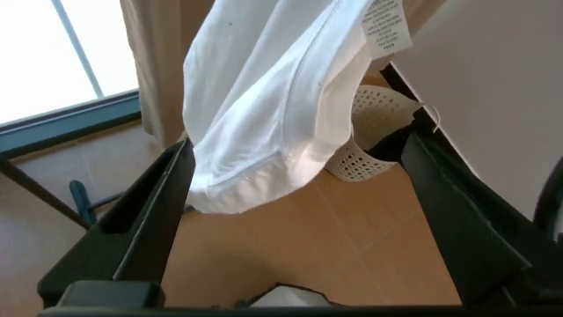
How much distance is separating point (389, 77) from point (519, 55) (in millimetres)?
633

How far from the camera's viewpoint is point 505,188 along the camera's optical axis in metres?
1.445

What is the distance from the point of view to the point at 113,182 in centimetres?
109.0

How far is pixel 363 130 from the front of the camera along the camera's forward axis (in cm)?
147.9

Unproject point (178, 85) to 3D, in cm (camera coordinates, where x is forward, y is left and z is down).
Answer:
(88.4, 31.3, -23.0)

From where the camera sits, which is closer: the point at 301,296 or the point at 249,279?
the point at 301,296

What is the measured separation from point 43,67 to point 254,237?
91.7 centimetres

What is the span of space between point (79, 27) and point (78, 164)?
1.657 feet

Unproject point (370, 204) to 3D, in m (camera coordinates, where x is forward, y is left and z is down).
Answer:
(1.392, -0.446, 0.216)

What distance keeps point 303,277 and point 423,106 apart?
2.906 feet

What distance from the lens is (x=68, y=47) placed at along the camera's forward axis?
86.4 cm

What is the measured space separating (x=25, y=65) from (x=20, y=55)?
40 millimetres

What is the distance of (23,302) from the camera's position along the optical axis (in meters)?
0.879

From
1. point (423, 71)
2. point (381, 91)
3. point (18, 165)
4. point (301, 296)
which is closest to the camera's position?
point (301, 296)

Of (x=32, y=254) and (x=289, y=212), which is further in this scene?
(x=289, y=212)

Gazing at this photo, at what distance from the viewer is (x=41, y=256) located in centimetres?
93.6

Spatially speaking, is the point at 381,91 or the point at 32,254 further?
the point at 381,91

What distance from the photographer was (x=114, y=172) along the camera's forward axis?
1.106 m

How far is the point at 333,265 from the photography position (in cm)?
121.4

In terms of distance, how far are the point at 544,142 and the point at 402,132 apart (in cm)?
62.7

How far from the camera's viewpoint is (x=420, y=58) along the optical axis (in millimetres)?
1527

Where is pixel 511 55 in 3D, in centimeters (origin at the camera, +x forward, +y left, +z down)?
(121.1, -99.1, -44.5)

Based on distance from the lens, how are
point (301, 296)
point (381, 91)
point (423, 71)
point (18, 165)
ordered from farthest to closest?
point (423, 71), point (381, 91), point (18, 165), point (301, 296)
